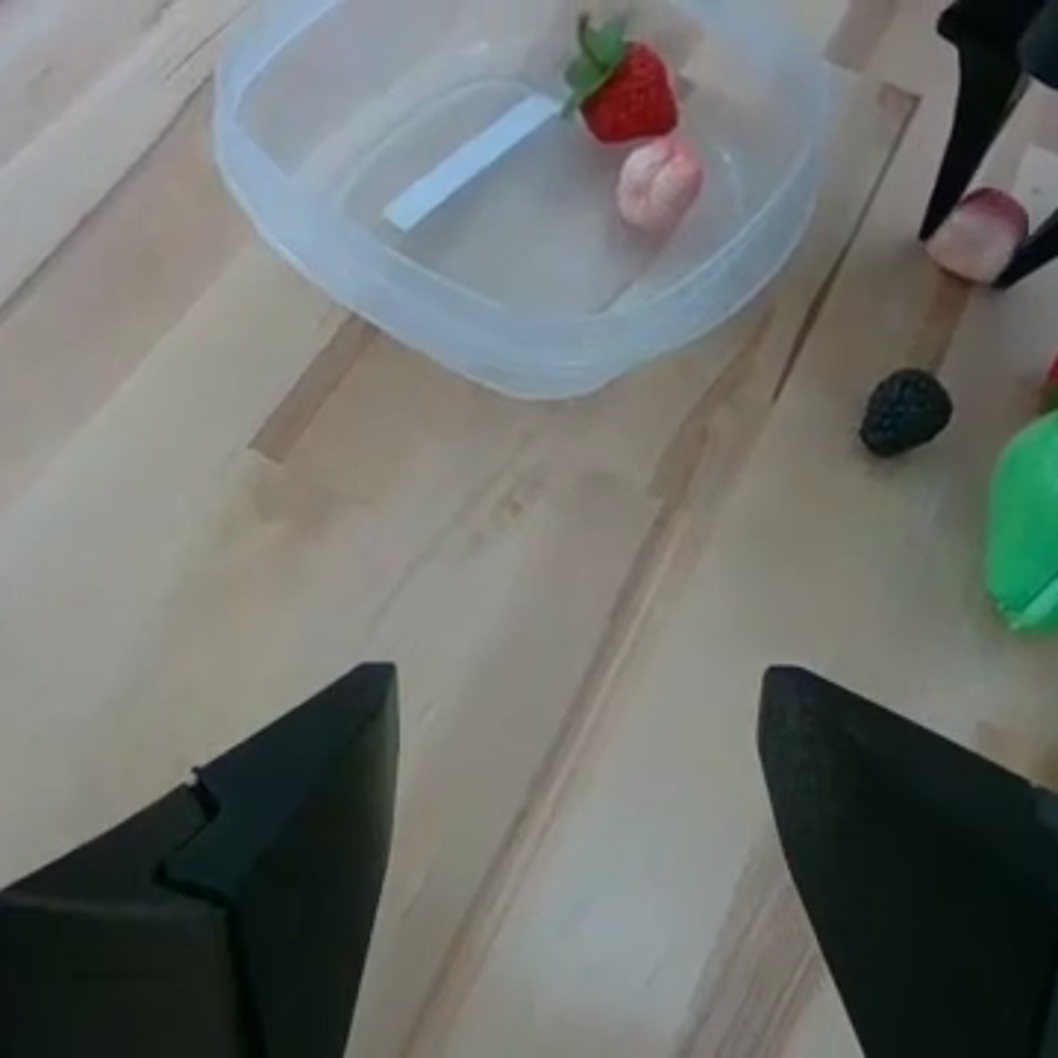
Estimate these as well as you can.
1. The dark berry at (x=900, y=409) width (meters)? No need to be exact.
0.03 meters.
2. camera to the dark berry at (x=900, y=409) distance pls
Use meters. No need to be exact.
0.28 meters.
